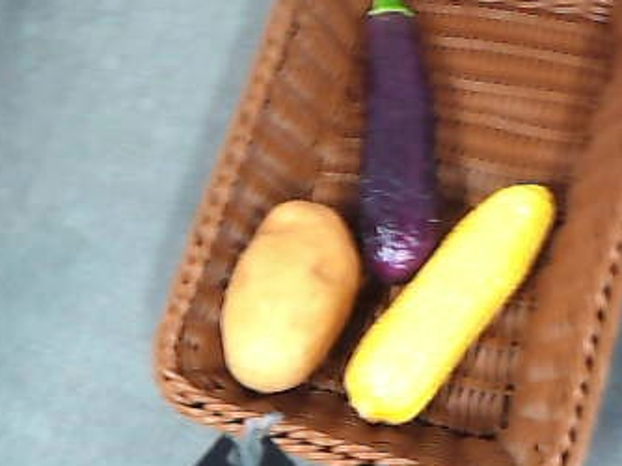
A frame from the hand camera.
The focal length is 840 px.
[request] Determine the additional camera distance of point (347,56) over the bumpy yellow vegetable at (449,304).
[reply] 3.7 inches
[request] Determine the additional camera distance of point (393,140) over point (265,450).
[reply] 11.5 inches
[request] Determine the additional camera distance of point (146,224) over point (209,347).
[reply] 3.0 inches
